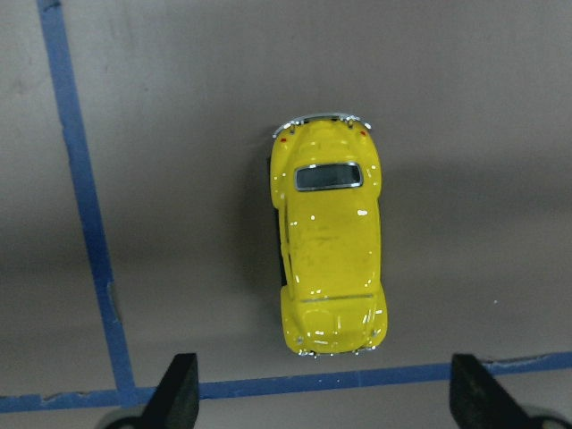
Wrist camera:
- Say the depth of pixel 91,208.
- Close to 19.5 cm.
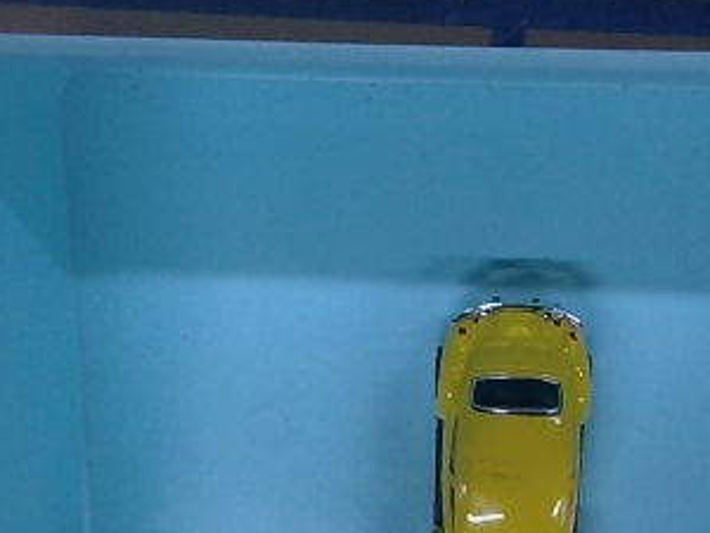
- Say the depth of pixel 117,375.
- Close to 36.0 cm.
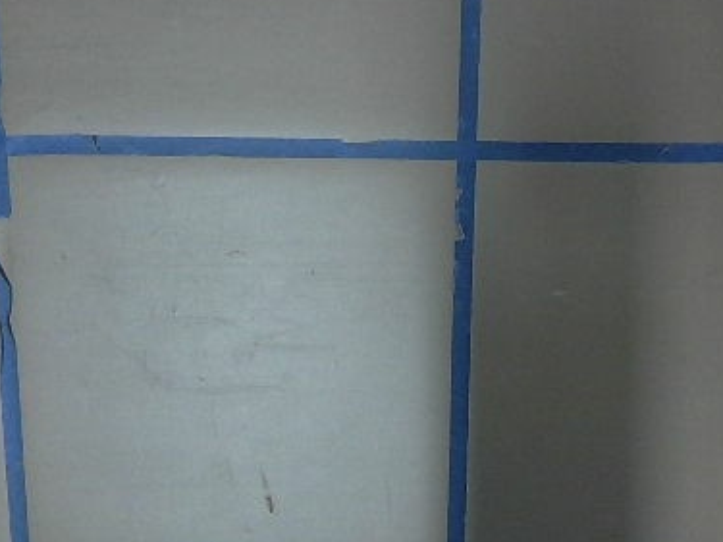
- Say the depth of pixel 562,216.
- Close to 46.0 cm.
